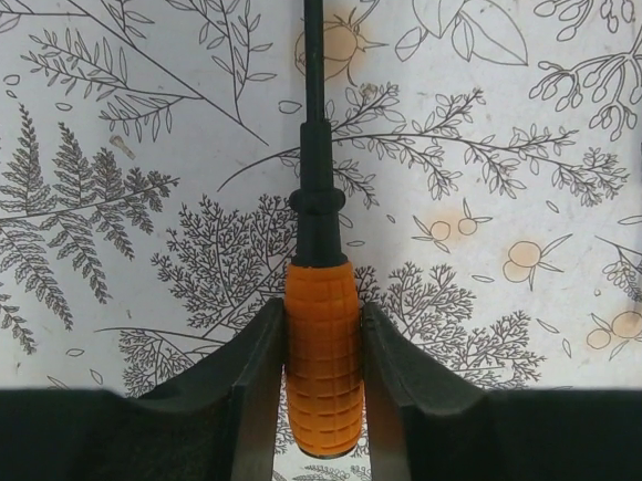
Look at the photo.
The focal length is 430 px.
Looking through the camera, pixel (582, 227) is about 13.9cm away.
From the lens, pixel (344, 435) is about 13.2cm away.
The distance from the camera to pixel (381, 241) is 14.4cm.
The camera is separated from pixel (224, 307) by 15.3cm.
